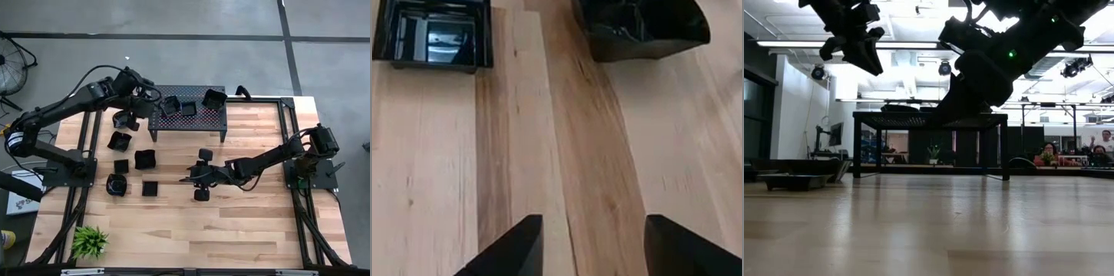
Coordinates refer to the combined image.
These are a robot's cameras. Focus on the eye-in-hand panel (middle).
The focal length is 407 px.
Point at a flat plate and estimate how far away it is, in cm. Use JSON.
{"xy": [433, 26], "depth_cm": 23.5}
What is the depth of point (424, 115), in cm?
21.4
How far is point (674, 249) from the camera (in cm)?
8.5
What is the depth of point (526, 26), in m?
0.27
